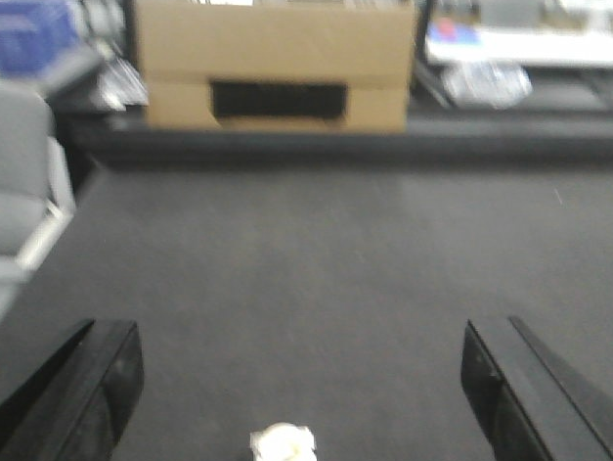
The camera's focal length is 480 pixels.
Measure the straight-line distance from point x=587, y=290 to the white-capped valve located at x=284, y=445. about 48.4 centimeters
Measure the straight-line distance from point x=202, y=344 to point x=166, y=227. about 25.4 centimeters
Measure the straight-line distance from point x=329, y=256 to point x=279, y=32. about 39.8 centimeters
Measure the straight-line distance from point x=72, y=303 to point x=181, y=21. about 48.1 centimeters
camera to point x=181, y=21 distance pls about 77.9 centimeters
What's the distance to the white-capped valve located at x=284, y=445 from the camera position? about 36.4 centimeters
